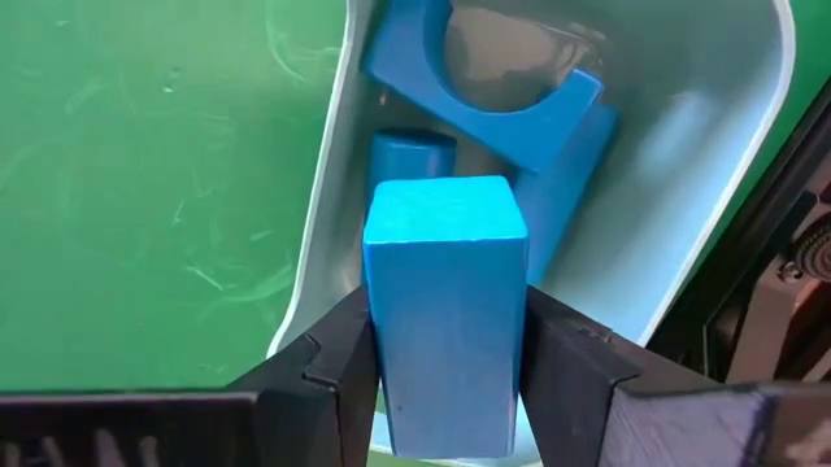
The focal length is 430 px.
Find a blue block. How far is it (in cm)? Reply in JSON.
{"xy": [446, 232], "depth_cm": 7.7}
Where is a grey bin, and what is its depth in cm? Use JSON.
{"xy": [691, 59], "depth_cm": 12.4}
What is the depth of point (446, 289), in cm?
7.9
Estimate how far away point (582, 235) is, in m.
0.165
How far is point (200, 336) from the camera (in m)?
0.205
